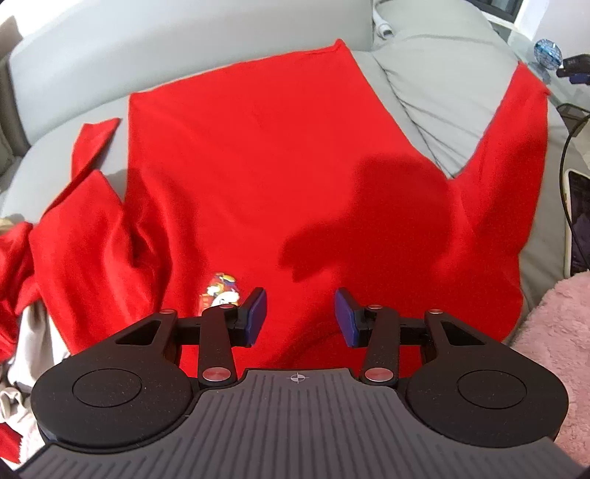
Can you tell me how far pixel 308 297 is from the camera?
21.8 centimetres

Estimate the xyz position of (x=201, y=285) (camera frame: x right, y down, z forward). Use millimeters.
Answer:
(-83, 44, 219)

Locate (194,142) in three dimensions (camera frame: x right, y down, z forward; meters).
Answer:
(-0.136, -0.118, 0.321)

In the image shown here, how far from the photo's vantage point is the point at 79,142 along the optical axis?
0.336m

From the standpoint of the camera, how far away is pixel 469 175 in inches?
10.91

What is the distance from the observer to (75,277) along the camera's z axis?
184 mm

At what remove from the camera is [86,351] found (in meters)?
0.057

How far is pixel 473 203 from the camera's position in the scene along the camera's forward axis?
248 millimetres

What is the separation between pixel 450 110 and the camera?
332mm

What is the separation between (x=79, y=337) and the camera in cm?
16.4

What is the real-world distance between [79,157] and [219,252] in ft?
1.055

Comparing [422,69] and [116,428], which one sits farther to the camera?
[422,69]

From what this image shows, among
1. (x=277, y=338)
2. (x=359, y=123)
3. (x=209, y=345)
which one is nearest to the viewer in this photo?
(x=209, y=345)

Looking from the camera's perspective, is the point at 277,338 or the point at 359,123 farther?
the point at 359,123

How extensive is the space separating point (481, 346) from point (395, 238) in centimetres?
18.6

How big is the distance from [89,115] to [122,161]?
0.226 metres

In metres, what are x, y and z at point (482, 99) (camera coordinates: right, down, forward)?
(0.278, -0.203, 0.309)

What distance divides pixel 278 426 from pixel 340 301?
8.7 centimetres

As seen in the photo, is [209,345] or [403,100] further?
[403,100]

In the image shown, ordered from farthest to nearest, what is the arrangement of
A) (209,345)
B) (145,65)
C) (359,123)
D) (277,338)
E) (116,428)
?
(145,65) > (359,123) > (277,338) > (209,345) > (116,428)

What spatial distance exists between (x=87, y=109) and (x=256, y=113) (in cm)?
40.6

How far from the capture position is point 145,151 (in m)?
0.321

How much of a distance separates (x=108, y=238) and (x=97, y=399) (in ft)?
0.725
